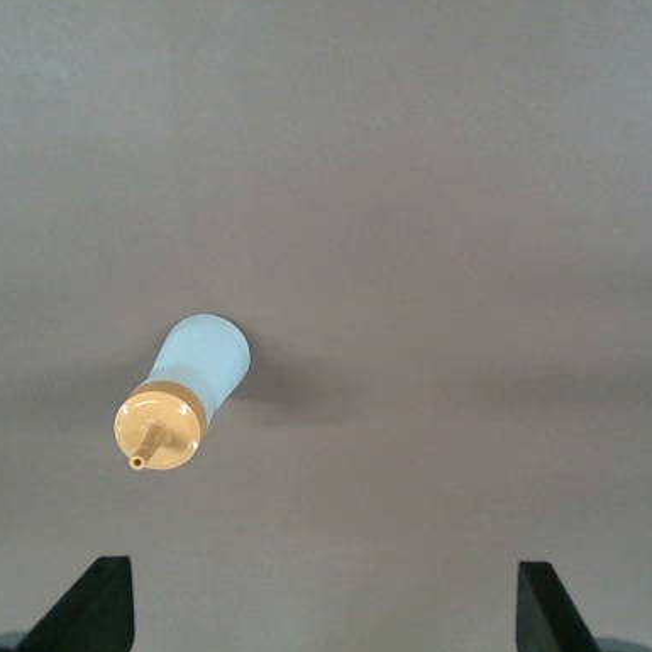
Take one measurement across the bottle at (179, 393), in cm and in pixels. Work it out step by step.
Real size ≈ 4.8 cm
Edges: (150, 374), (212, 415)
Size in the image = √((212 - 150)² + (415 - 374)²) = 74 px
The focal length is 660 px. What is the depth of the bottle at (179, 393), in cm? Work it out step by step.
Depth = focal length × real size / size in the image = 660 × 4.8 / 74 = 42.8 cm
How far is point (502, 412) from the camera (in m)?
0.571
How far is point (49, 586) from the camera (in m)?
0.620
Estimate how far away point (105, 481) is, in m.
0.588
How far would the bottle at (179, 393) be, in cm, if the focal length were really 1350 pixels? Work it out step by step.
Depth = focal length × real size / size in the image = 1350 × 4.8 / 74 = 87.6 cm
